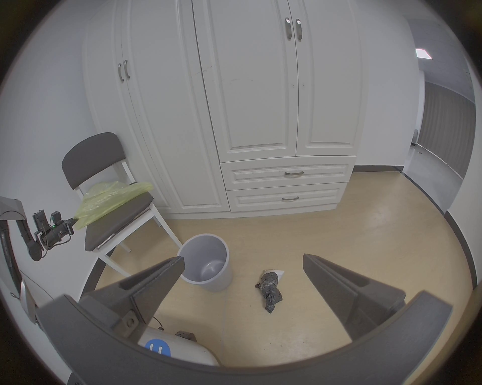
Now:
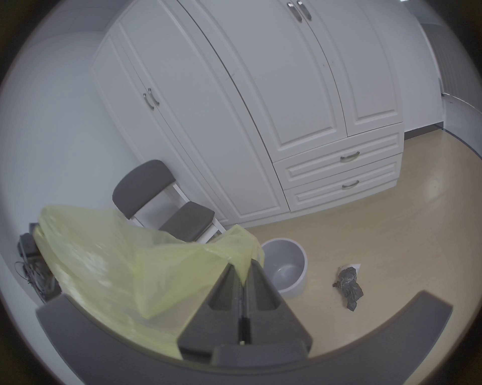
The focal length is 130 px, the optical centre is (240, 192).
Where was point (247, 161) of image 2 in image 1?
[197, 156]
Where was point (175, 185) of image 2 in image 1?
[124, 162]
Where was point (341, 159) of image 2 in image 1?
[285, 174]
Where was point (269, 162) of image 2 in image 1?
[217, 161]
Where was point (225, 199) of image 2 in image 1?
[170, 188]
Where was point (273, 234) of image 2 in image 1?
[211, 230]
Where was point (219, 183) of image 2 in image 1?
[166, 171]
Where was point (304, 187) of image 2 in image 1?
[245, 192]
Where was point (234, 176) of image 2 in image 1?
[182, 167]
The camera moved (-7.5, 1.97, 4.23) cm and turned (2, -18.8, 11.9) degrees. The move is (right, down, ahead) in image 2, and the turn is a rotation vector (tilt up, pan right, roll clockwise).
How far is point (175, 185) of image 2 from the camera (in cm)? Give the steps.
Match in image 1: (124, 162)
Lens distortion: too large to triangulate
Estimated depth ≈ 78.6 cm
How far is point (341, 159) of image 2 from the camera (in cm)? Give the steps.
Match in image 1: (285, 174)
Lens distortion: too large to triangulate
Estimated depth ≈ 54.6 cm
